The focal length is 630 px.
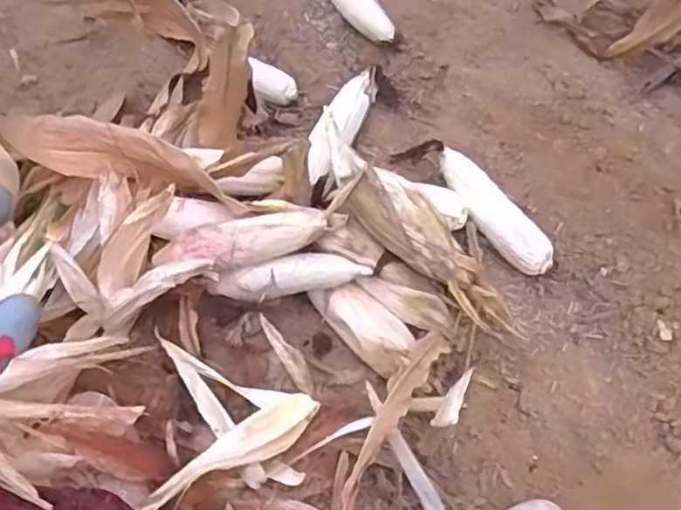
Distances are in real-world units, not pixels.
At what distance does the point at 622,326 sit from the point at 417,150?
0.354 meters

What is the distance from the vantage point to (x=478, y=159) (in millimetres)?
889

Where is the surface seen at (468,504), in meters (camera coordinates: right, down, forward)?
(0.148, 0.287, 0.724)

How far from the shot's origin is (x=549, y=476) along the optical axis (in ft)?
2.418

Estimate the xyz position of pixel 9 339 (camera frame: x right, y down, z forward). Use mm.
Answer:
(-141, 36, 268)

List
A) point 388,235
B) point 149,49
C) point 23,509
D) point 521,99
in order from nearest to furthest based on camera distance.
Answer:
1. point 23,509
2. point 388,235
3. point 521,99
4. point 149,49

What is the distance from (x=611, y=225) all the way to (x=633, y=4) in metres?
0.591

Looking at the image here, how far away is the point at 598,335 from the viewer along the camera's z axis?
0.774 m

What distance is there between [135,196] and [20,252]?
0.177 m

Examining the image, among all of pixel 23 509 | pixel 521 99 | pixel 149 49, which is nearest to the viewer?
pixel 23 509

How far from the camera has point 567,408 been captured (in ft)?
2.460

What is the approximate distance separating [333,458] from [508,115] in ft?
1.713

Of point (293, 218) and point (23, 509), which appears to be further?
point (293, 218)

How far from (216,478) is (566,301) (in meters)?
0.474

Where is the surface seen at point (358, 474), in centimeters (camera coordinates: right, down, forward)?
(1.9, 23.3, 66.7)

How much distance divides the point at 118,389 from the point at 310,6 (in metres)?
0.694

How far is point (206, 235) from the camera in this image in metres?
0.767

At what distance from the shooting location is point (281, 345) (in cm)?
76.8

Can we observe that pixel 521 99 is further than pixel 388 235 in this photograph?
Yes

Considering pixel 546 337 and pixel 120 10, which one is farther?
pixel 120 10

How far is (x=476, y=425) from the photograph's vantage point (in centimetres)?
77.7

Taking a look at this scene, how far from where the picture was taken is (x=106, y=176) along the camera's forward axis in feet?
2.664

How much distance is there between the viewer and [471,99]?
916 millimetres
